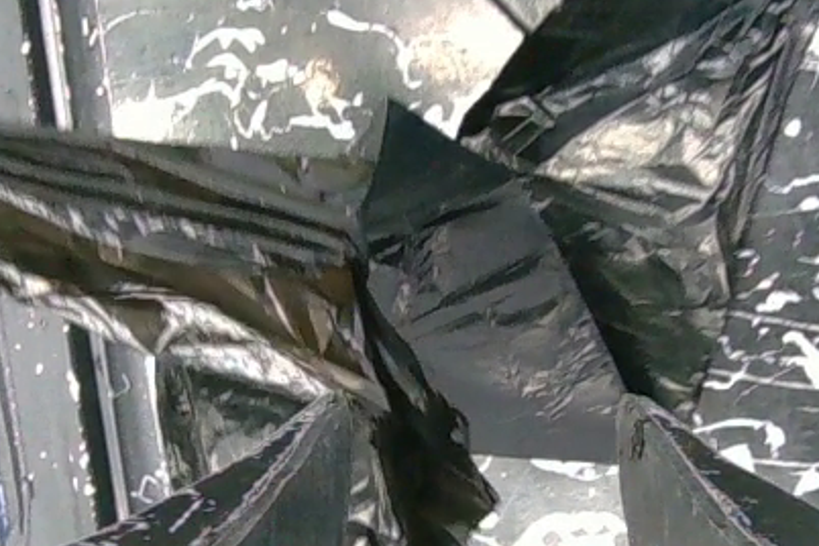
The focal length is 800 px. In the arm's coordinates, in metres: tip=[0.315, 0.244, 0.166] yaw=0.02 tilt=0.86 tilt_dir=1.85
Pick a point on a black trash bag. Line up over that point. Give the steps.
Black trash bag: pixel (200, 257)
Where the gripper would land: (614, 347)
Offset right in the image: about -0.057 m
Offset up in the image: about 0.031 m
Image right, in the arm's axes = (cos(yaw), sin(yaw)) = (cos(0.02), sin(0.02)) = (1.000, 0.020)
Image up, in the arm's axes = (-sin(yaw), cos(yaw)) = (-0.020, 1.000)
Move = offset right * image right + offset up * image up = -0.057 * (1.000, 0.020) + 0.031 * (-0.020, 1.000) = (-0.058, 0.030) m
New position = tip + move = (0.315, 0.244) + (-0.058, 0.030) = (0.257, 0.274) m
Length of the move = sqrt((-0.058)^2 + 0.030^2) = 0.065 m
Already lined up (within 0.02 m)? 0.065 >= 0.02, so no
